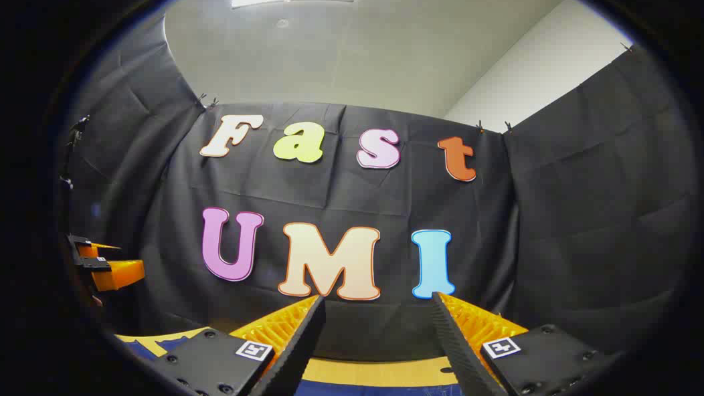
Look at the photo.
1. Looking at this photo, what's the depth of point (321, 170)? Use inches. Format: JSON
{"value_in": 33.9}
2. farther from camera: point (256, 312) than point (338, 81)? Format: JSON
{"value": false}
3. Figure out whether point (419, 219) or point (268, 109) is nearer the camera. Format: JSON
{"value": "point (419, 219)"}
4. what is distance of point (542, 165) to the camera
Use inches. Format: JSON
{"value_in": 28.1}
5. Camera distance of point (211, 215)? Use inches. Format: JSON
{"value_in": 28.4}
